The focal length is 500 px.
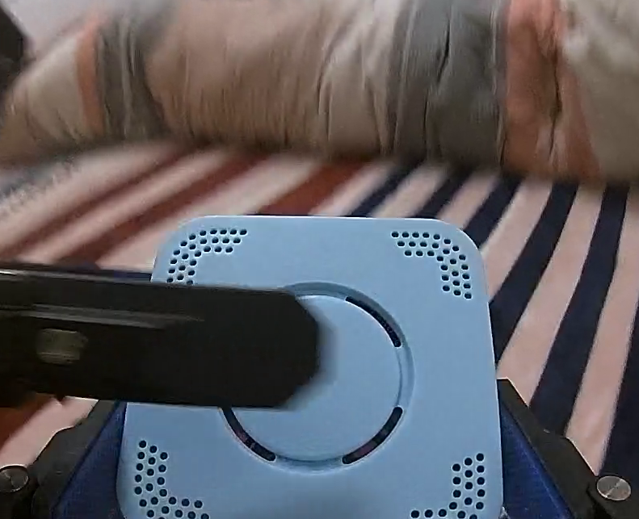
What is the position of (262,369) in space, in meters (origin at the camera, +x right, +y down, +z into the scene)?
(-0.008, 0.015, 0.068)

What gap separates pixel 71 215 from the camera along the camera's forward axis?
65.2 cm

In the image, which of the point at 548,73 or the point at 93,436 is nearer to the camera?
the point at 93,436

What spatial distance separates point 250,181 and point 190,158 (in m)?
0.164

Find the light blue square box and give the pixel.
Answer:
(312, 395)

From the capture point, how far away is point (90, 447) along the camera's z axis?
77 millimetres

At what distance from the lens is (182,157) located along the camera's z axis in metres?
0.785

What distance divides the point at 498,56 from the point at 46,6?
232.6 centimetres

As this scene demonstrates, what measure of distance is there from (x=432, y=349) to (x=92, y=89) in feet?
2.916

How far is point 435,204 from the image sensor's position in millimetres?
574

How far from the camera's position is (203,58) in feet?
2.334

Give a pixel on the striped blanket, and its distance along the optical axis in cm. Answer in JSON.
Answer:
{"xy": [591, 251], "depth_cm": 45.5}

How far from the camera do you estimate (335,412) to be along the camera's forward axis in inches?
3.60

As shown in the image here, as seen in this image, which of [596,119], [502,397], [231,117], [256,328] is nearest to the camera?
[256,328]

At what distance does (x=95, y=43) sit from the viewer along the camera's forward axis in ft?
2.518

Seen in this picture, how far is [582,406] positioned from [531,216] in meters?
0.277

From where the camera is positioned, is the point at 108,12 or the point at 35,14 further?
the point at 35,14

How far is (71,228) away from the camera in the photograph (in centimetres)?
61.4

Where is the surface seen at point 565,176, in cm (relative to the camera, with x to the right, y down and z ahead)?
(31.3, -10.4, 57.2)
